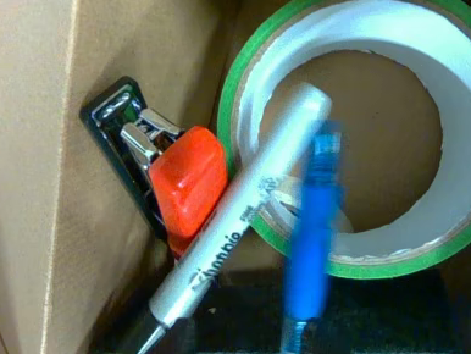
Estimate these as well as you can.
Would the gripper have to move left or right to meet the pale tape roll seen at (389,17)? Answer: right
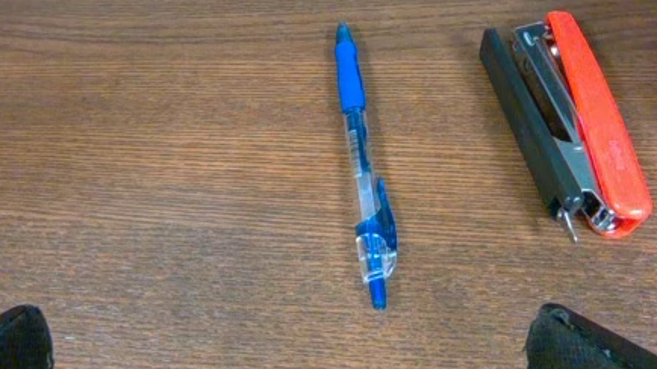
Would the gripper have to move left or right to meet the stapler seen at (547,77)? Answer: right
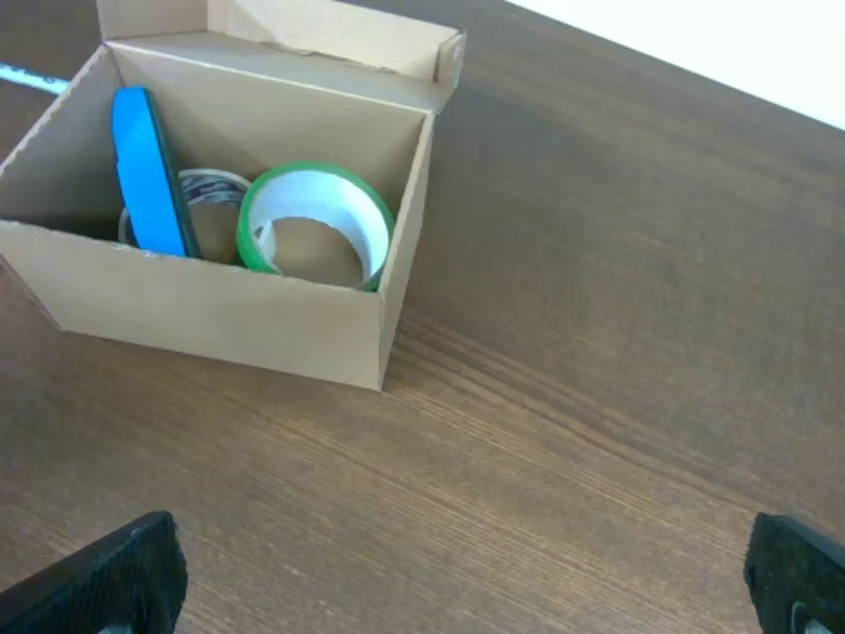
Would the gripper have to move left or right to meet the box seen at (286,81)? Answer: left
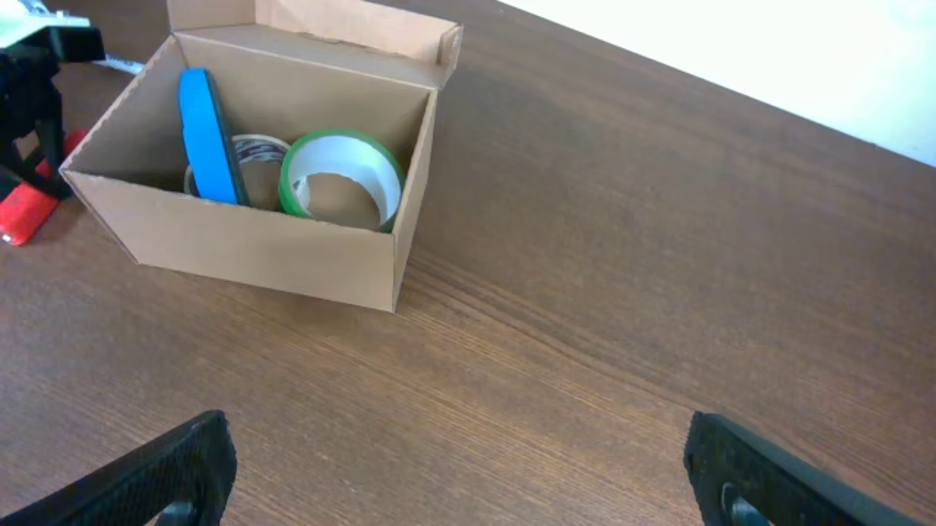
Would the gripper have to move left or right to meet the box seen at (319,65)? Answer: left
